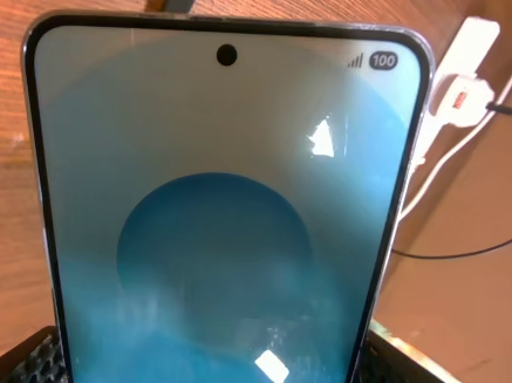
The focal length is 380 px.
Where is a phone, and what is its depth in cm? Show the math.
Pixel: (225, 127)
Opposite edges: (44, 215), (395, 225)
Span in the image = sqrt((395 - 44)^2 + (225 - 215)^2) = 351 px
Physical span ≈ 6.9 cm
Depth = focal length * physical span / span in the image = 380 * 6.9 / 351 = 7.5 cm
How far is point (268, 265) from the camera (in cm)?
7.8
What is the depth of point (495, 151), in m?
0.724
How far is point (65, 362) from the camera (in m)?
0.088
